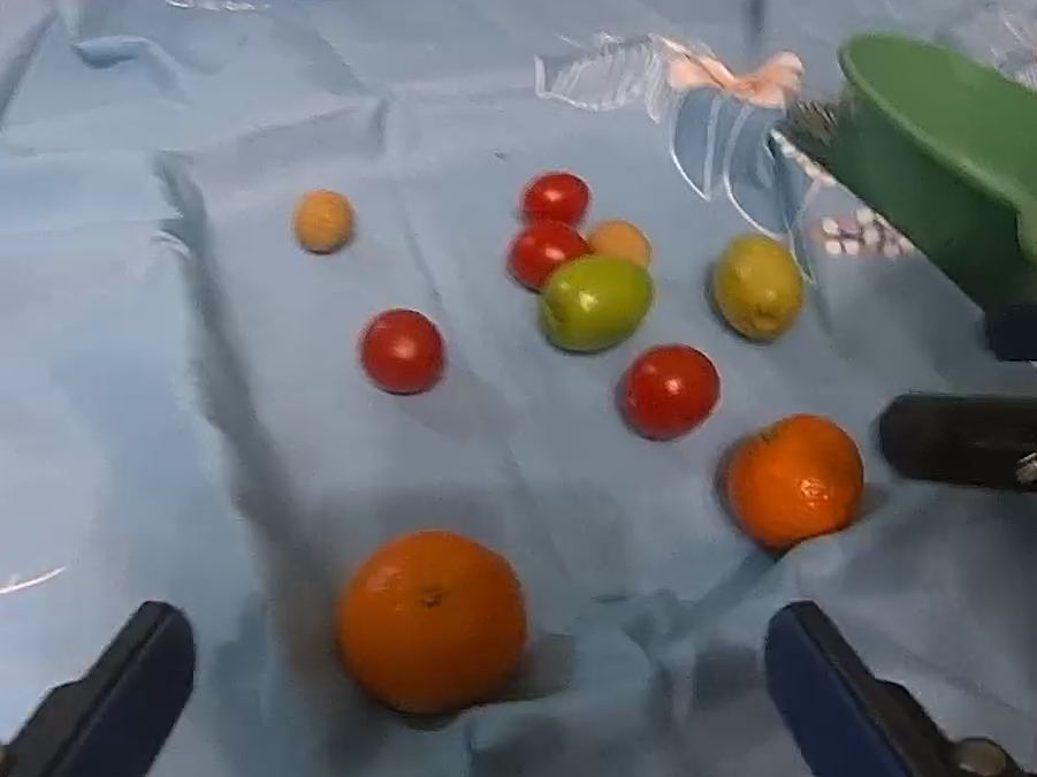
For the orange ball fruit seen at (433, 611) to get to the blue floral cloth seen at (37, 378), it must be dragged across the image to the left.
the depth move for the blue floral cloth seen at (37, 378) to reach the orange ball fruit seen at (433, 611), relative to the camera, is closer
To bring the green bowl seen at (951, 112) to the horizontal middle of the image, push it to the left.
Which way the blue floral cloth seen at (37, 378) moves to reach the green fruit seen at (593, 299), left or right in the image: right.
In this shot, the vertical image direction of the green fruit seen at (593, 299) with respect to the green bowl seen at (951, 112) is down.
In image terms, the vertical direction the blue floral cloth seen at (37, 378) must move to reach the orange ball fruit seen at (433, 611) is down.
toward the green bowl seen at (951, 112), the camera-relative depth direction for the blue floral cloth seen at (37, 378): farther
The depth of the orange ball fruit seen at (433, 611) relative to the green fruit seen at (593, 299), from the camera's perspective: closer.
